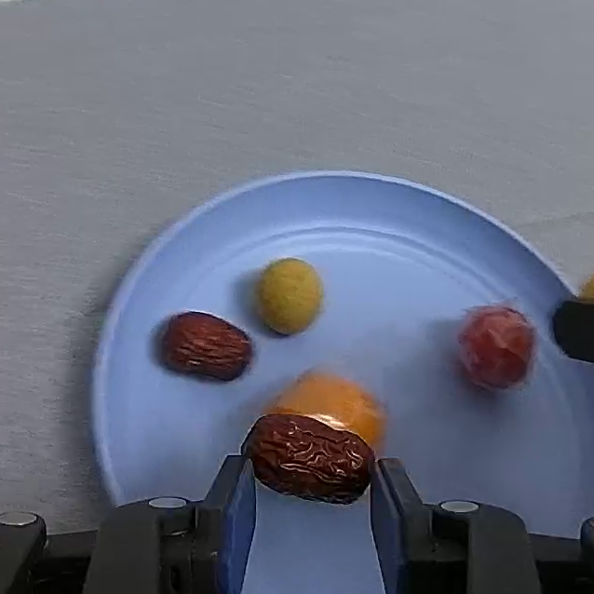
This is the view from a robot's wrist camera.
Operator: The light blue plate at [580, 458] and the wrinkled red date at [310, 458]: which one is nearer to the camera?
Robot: wrinkled red date
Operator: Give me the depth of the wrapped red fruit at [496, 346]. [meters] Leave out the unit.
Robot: 0.256
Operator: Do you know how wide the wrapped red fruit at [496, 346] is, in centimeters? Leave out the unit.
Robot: 3.1
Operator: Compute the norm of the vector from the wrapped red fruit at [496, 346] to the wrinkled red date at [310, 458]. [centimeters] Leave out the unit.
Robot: 12.3
